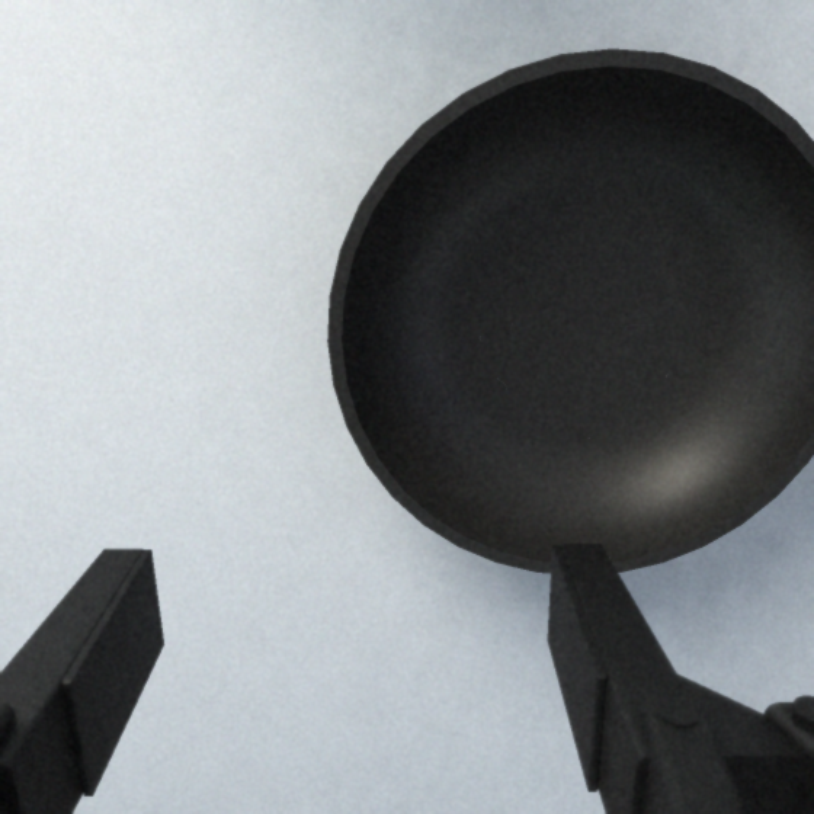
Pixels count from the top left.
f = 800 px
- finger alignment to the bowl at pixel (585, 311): right 5.1 cm / up 3.2 cm
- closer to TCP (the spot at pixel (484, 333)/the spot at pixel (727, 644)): the spot at pixel (484, 333)
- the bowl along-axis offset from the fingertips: 7.0 cm
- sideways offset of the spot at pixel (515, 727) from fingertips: right 4.0 cm
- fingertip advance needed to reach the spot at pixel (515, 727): 7.2 cm
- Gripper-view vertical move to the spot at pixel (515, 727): down
